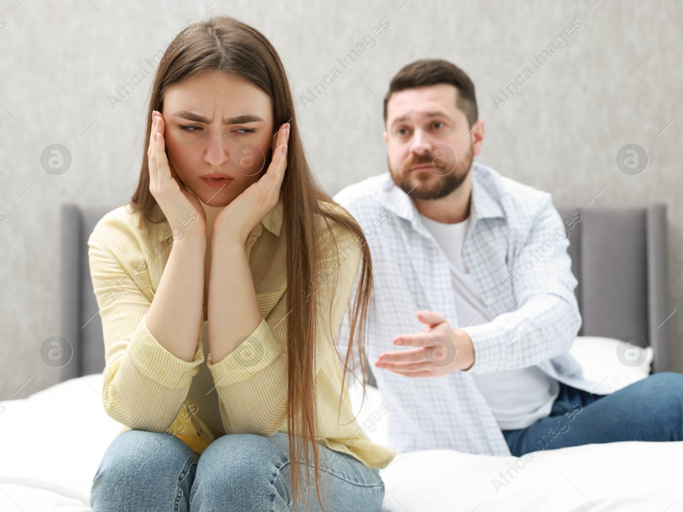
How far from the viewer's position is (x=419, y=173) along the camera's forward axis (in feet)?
4.68

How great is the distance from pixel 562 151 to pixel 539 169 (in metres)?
0.10

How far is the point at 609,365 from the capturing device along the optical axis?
1686 millimetres

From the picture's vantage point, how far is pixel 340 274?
3.16ft

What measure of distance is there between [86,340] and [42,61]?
3.39 ft

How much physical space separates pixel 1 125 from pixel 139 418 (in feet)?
5.79

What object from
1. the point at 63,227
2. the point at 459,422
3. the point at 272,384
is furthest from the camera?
the point at 63,227

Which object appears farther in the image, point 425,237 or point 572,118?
point 572,118

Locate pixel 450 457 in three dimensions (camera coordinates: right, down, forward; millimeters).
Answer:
(221, 407, 1175)

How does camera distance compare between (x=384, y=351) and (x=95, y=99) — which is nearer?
(x=384, y=351)

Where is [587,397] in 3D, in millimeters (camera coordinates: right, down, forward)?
(576, 331, 1363)

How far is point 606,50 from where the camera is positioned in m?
2.10

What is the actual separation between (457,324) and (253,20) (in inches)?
56.8

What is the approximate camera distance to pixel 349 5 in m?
2.15

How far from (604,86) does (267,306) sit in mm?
1717

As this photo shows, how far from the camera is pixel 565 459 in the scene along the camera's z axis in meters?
1.07

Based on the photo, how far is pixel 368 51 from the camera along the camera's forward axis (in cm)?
216

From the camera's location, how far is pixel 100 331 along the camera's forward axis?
80.1 inches

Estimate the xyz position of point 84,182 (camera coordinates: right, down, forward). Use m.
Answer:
(-0.96, -0.28, 2.18)

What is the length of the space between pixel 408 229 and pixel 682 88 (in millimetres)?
1358

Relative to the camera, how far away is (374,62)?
2.16 meters

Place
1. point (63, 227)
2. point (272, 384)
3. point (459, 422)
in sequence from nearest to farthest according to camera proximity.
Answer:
point (272, 384), point (459, 422), point (63, 227)

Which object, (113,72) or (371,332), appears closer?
(371,332)
